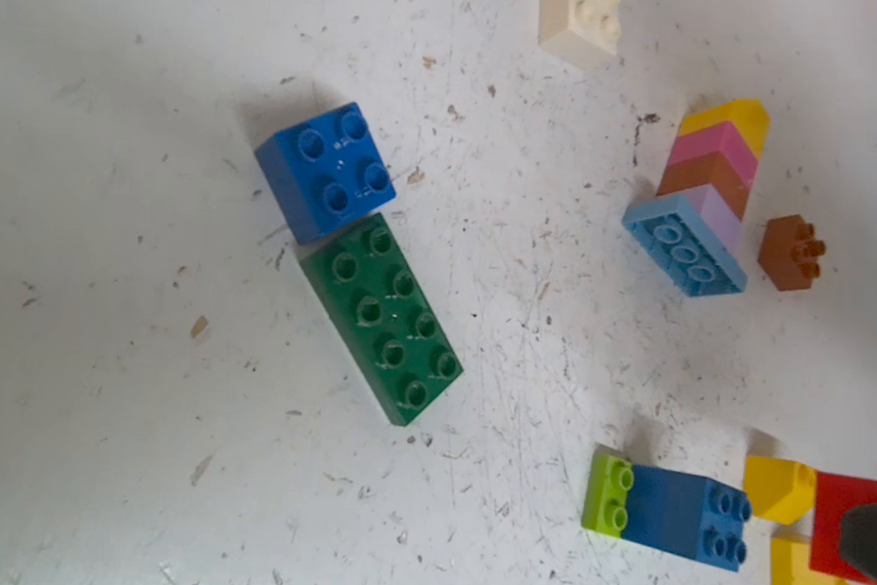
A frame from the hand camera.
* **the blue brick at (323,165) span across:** 35 millimeters
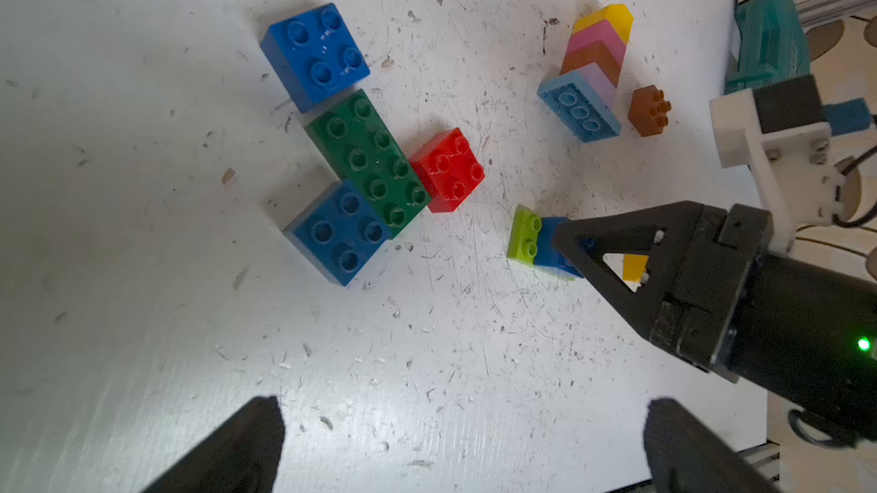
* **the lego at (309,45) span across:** 35 millimeters
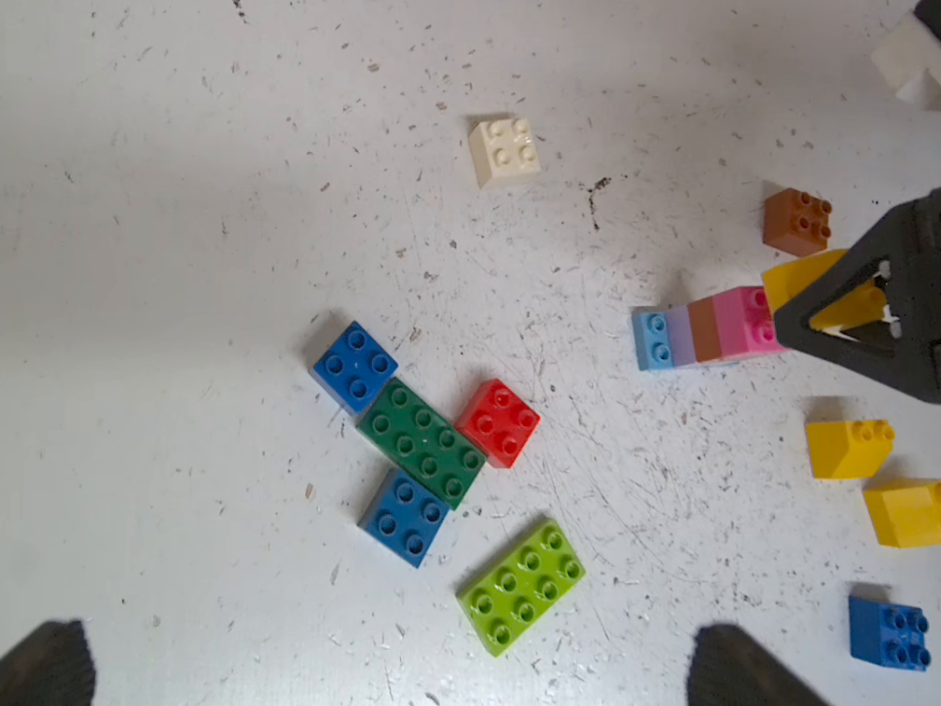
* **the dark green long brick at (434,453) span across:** 32 millimeters
